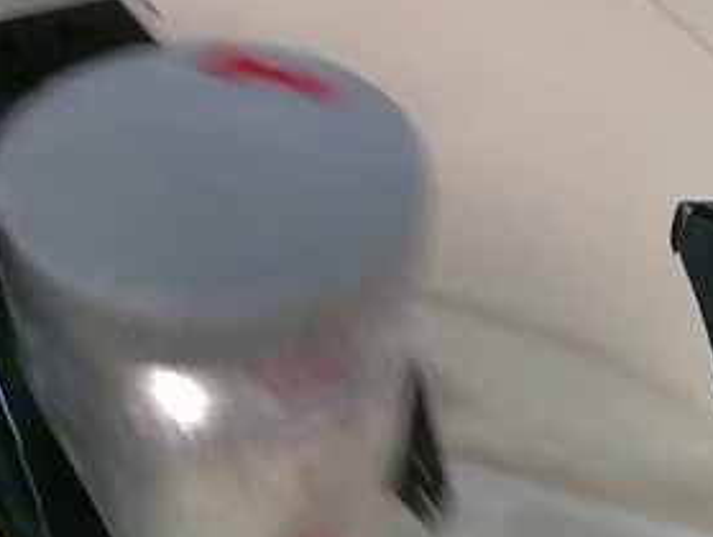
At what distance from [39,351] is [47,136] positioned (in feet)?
0.078

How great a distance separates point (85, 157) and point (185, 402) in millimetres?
29

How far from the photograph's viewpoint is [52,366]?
0.104m

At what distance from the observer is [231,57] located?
0.121 m

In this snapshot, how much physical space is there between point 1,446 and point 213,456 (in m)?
0.032

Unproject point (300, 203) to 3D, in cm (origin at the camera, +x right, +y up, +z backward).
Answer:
(-0.6, 0.7, -10.2)

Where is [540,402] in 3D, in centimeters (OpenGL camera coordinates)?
(5.4, -3.9, -31.2)

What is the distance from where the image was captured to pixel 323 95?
0.115m

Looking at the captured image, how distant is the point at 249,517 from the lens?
10.8 centimetres

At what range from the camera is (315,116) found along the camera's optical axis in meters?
0.112

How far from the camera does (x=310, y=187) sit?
10.4 cm

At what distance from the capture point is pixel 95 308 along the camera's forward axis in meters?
0.094

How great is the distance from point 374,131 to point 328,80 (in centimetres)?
1.1

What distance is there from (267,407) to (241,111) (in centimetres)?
3.4

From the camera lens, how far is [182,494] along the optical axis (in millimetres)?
105

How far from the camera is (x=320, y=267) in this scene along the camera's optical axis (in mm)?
95

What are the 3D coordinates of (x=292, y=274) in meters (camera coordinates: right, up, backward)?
(-0.006, 0.000, -0.095)
